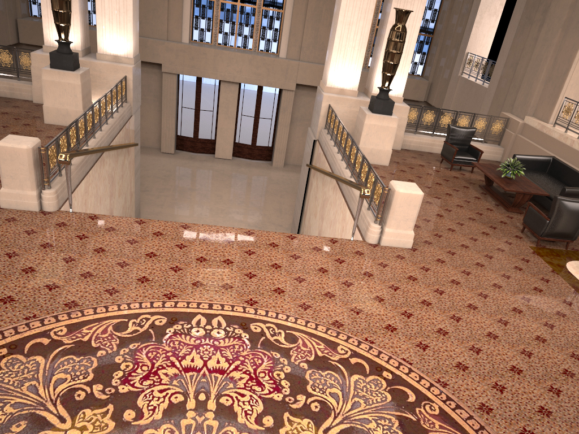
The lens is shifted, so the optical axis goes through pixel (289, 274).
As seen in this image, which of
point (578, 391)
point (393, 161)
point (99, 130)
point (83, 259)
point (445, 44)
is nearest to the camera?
point (578, 391)

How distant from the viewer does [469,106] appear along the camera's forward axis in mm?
14770

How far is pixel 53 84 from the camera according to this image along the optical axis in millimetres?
8862

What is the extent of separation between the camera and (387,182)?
9.24 meters

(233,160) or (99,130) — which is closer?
(99,130)

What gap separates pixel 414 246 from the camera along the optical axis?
698cm

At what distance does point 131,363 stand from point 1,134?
629 cm

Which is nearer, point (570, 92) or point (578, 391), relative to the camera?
point (578, 391)

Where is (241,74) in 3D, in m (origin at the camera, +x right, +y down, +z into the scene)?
(-1.60, -6.63, 16.51)

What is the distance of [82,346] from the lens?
4238 millimetres

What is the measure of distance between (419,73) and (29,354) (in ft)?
56.8

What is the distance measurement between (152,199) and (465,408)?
11.8 m

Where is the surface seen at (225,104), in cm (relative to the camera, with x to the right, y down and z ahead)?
(-221, -585, 1715)

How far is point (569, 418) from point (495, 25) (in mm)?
14132

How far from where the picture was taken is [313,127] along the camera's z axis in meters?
11.5

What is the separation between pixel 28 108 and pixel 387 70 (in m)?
7.03

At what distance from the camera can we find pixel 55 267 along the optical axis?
5184 mm

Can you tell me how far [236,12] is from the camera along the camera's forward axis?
16.4 m

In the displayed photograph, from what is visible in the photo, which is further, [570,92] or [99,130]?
[570,92]

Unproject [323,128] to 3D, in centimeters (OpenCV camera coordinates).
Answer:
(74, -321, 1098)

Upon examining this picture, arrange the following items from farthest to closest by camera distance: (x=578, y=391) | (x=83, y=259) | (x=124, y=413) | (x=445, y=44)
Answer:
(x=445, y=44)
(x=83, y=259)
(x=578, y=391)
(x=124, y=413)

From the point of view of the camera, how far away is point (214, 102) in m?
17.4

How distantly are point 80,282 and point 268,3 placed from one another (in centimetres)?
1455
